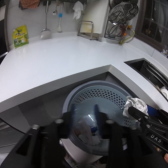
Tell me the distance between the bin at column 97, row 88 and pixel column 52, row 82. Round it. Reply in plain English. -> It comes to 0.19 m.
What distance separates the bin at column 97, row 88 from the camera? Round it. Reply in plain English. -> It's about 0.32 m away.
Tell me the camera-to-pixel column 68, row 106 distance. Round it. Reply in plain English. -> It's 0.23 m away.
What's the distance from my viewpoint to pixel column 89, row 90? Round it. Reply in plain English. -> Approximately 0.32 m.
